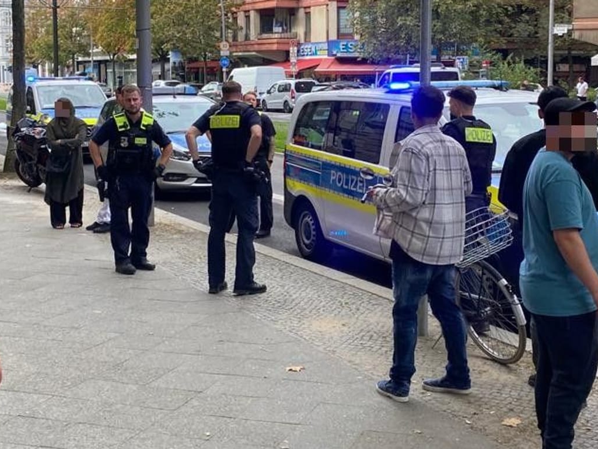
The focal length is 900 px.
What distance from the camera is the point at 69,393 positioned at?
518 centimetres

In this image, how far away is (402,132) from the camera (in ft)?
25.6

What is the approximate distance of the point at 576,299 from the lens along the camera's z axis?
384 centimetres

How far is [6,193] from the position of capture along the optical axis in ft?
47.4

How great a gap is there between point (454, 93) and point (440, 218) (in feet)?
6.66

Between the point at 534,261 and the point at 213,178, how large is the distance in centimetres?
395

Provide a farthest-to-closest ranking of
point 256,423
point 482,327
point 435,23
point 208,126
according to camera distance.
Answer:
1. point 435,23
2. point 208,126
3. point 482,327
4. point 256,423

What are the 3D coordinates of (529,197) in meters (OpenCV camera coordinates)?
(1.02, -0.12, 3.94)

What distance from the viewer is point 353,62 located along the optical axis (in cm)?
6175

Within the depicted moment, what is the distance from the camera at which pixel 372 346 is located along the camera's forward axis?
6.14 m

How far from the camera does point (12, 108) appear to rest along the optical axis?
55.8 ft

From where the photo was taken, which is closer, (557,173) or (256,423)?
(557,173)

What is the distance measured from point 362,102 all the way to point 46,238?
13.8 ft

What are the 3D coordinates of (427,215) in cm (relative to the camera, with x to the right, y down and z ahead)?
(71, -5, 489)

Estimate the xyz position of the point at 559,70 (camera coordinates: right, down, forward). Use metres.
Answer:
(17.36, -10.24, 59.22)

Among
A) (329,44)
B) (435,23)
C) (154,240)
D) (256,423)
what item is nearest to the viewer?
(256,423)

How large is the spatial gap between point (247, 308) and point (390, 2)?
4413 cm

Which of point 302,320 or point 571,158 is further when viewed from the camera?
point 302,320

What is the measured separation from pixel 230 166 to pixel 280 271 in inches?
62.6

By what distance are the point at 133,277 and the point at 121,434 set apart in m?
3.78

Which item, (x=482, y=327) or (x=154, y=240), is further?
(x=154, y=240)

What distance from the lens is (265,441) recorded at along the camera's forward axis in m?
4.51

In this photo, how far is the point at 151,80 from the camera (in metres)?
11.3
